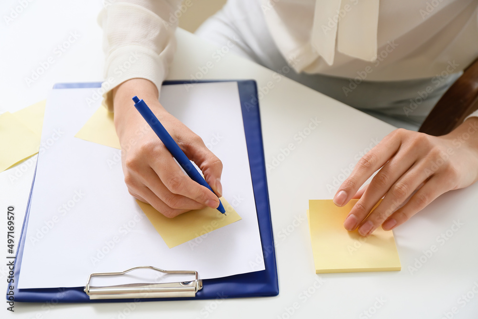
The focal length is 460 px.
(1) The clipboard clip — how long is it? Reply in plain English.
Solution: End to end, the clipboard clip spans about 0.098 meters.
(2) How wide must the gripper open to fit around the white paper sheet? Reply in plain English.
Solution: For the white paper sheet, the width is 0.212 meters.
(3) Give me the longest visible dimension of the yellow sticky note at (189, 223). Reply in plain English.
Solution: The span of the yellow sticky note at (189, 223) along its longest direction is 0.080 meters.
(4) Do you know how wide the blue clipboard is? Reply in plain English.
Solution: Width-wise, the blue clipboard comes in at 0.218 meters.
